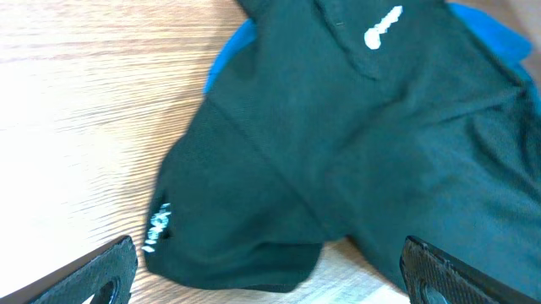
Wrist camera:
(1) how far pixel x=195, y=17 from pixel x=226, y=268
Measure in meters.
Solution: Approximately 0.206 m.
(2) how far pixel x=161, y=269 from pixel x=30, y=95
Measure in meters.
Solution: Approximately 0.131 m.
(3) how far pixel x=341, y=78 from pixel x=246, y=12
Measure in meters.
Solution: Approximately 0.110 m.
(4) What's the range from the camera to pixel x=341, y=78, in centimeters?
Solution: I'd estimate 27.0 cm.
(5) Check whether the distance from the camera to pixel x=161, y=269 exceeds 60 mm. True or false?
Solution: True.
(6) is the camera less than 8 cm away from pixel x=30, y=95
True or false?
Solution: False.
